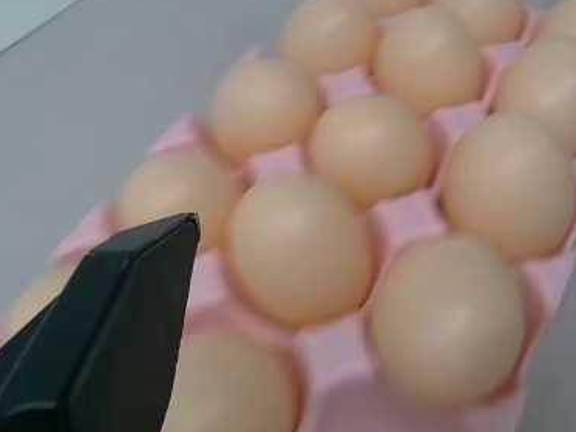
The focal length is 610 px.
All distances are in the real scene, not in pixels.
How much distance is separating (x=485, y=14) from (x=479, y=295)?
13.7 cm

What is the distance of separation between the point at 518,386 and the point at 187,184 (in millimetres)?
107

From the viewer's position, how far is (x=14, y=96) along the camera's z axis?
11.54 inches

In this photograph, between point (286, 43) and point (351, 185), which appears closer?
point (351, 185)

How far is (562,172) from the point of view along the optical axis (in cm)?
17.0

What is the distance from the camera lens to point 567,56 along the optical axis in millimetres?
206

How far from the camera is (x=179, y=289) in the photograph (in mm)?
93

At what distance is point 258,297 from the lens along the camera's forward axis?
0.543ft

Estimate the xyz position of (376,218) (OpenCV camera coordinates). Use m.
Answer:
(0.026, 0.001, 0.178)

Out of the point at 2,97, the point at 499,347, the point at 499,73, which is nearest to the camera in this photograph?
the point at 499,347

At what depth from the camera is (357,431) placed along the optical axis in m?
0.154

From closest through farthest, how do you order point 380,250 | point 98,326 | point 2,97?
point 98,326
point 380,250
point 2,97

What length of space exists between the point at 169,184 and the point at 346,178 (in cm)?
5.2

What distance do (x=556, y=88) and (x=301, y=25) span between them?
0.323 ft

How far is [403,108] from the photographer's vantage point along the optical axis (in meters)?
0.194

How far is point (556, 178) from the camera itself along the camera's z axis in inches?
6.61

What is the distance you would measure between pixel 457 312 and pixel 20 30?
281 millimetres

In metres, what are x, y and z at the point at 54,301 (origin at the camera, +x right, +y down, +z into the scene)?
(-0.026, 0.010, 0.072)

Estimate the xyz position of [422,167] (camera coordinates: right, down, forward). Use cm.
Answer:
(4.1, -1.5, 18.3)

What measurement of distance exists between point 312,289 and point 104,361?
9.7cm

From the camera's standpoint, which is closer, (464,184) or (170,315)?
(170,315)

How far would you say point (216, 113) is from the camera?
209 mm

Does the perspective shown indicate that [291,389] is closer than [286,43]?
Yes
